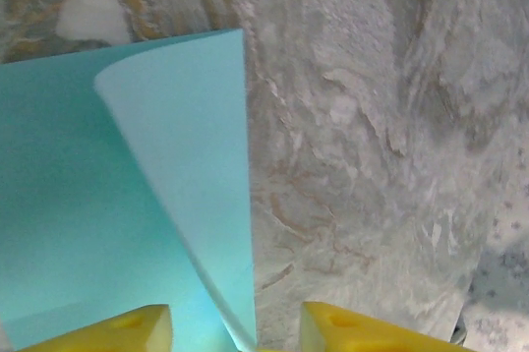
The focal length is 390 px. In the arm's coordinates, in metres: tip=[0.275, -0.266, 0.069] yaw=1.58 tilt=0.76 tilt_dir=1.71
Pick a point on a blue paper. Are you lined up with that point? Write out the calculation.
Blue paper: pixel (73, 241)
Going straight down, the gripper lands at: (126, 244)
Gap right in the picture ≈ -0.017 m
Gap up in the picture ≈ 0.007 m
Picture right, in the arm's axes = (cos(yaw), sin(yaw)) = (cos(1.58), sin(1.58)) = (-0.009, 1.000)
Picture up, in the arm's axes = (-sin(yaw), cos(yaw)) = (-1.000, -0.009)
Move = gap right × picture right + gap up × picture up = -0.017 × (-0.009, 1.000) + 0.007 × (-1.000, -0.009) = (-0.007, -0.017) m
Target = tip + move = (0.275, -0.266) + (-0.007, -0.017) = (0.268, -0.283) m
Length of the move = √((-0.007)² + (-0.017)²) = 0.018 m
Lined up (within 0.02 m)? 0.018 < 0.02, so yes
